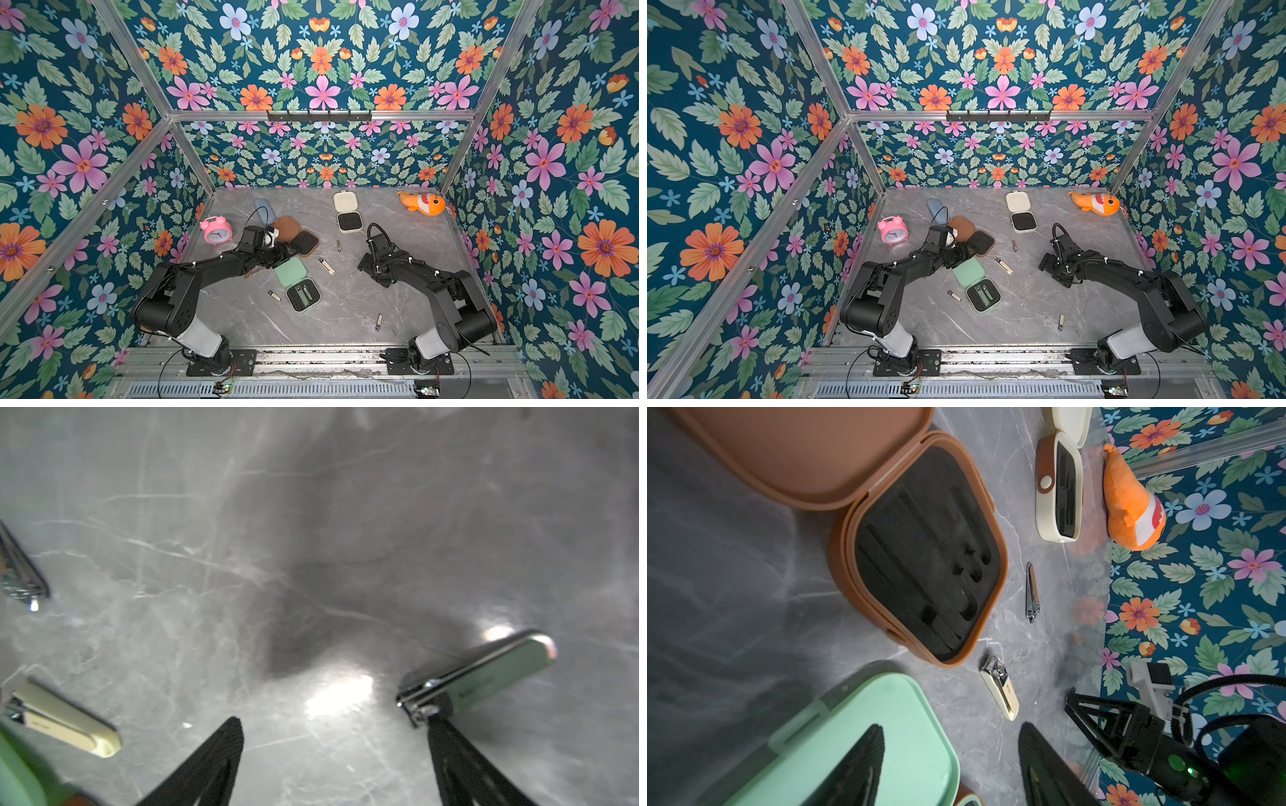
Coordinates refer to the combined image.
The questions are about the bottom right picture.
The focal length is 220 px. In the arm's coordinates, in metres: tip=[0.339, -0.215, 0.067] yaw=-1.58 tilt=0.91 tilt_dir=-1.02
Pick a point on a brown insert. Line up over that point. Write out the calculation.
Brown insert: pixel (923, 555)
Where the gripper would land: (891, 699)
Gap right in the picture ≈ 0.012 m
Gap up in the picture ≈ 0.077 m
Picture right, in the arm's axes = (cos(yaw), sin(yaw)) = (cos(-1.58), sin(-1.58)) = (-0.009, -1.000)
Picture up, in the arm's axes = (-sin(yaw), cos(yaw)) = (1.000, -0.009)
Move = gap right × picture right + gap up × picture up = 0.012 × (-0.009, -1.000) + 0.077 × (1.000, -0.009) = (0.077, -0.013) m
Target = tip + move = (0.339, -0.215) + (0.077, -0.013) = (0.416, -0.228) m
Distance to move = √(0.077² + (-0.013)²) = 0.078 m
Lined up before the move (within 0.02 m)? 0.078 ≥ 0.02, so no
